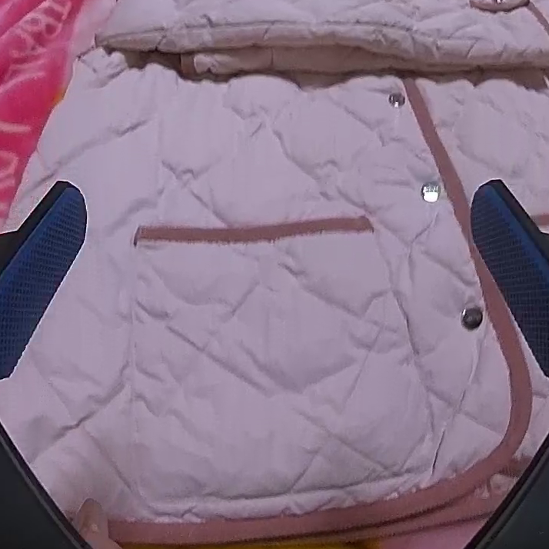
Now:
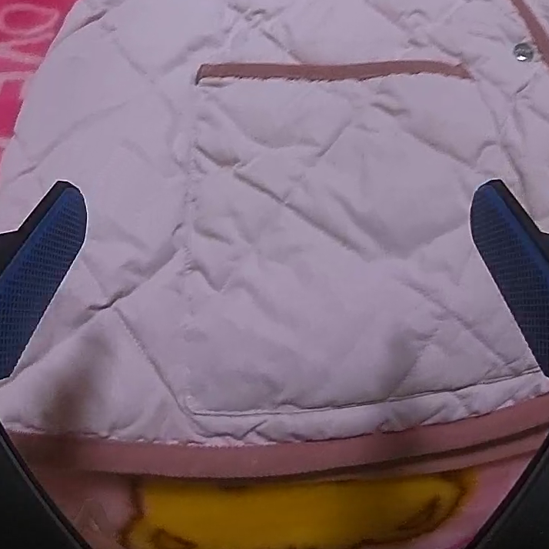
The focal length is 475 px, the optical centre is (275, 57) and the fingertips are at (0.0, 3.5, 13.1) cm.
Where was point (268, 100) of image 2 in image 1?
[191, 265]
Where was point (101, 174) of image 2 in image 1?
[62, 324]
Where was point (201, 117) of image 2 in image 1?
[139, 276]
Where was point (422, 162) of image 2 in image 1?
[315, 318]
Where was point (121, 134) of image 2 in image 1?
[75, 290]
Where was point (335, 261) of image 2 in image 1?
[242, 397]
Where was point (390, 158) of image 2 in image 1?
[289, 316]
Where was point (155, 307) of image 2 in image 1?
[112, 426]
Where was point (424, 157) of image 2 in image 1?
[318, 313]
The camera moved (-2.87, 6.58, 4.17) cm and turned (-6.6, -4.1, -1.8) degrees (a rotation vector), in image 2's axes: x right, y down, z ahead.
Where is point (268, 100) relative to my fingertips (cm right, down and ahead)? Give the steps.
In image 1: (191, 265)
Lens distortion: too large to triangulate
Estimated depth ≈ 22.1 cm
Right of the camera = (x - centre x) × depth / focal length = (268 - 275) × 22.1 / 475 = -0.3 cm
Down from the camera = (y - centre y) × depth / focal length = (100 - 57) × 22.1 / 475 = 2.0 cm
From the fingertips = (right, down, depth) - fingertips = (-0.3, 2.0, 22.1) - (0.0, 3.5, 13.1) = (-0.3, -1.5, 9.0) cm
Between the fingers? no
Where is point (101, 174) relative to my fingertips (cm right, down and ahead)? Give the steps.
In image 1: (62, 324)
Lens distortion: too large to triangulate
Estimated depth ≈ 18.4 cm
Right of the camera ≈ -7.2 cm
Down from the camera ≈ 4.9 cm
From the fingertips = (right, down, depth) - fingertips = (-7.2, 4.9, 18.4) - (0.0, 3.5, 13.1) = (-7.2, 1.4, 5.3) cm
Between the fingers? no
